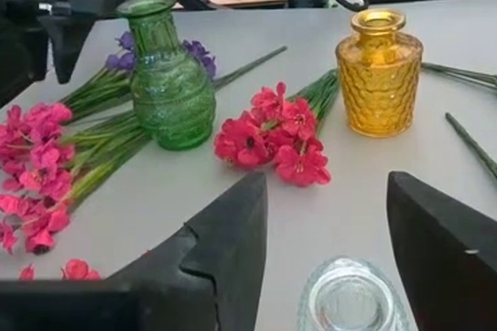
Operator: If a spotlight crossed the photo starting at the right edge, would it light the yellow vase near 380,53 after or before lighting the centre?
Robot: before
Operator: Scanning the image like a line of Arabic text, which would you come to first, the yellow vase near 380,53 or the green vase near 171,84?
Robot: the yellow vase
